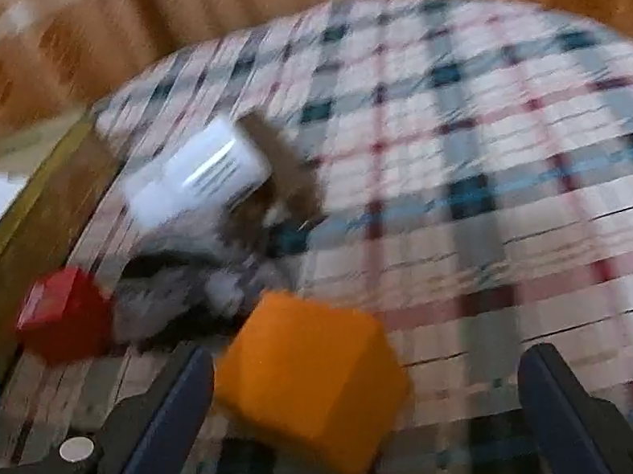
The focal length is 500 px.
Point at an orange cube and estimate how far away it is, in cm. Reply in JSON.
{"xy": [315, 376], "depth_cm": 12.0}
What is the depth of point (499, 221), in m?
0.185
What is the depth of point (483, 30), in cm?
30.1
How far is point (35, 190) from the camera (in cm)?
24.6
